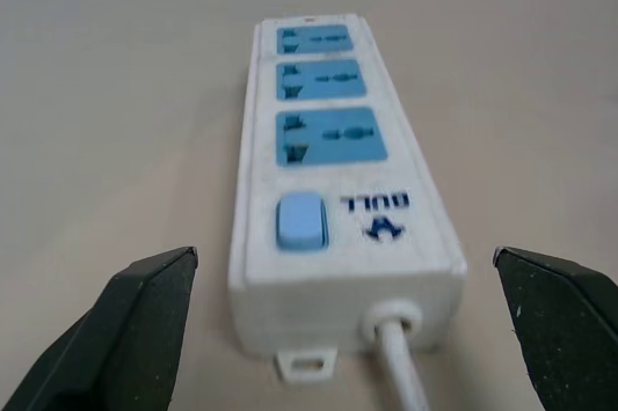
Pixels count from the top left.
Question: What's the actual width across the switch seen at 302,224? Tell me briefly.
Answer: 12 mm or so.

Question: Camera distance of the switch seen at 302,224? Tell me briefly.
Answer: That's 112 mm.

